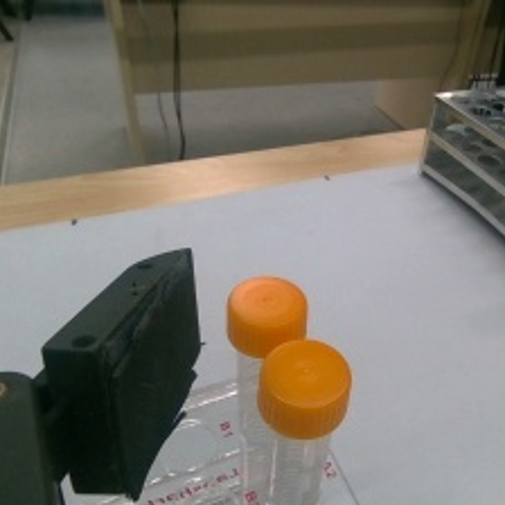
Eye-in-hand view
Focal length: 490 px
Prompt: Tell me if the orange cap at pixel (303, 375) would slide into a 0.0077 m opening without touching the sides.
Response: Nope

